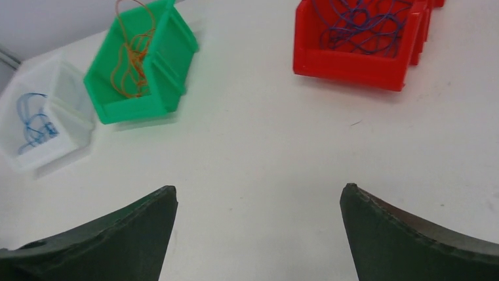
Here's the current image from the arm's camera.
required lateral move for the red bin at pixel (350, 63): Right.
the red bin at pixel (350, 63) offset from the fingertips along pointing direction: 6.7 inches.
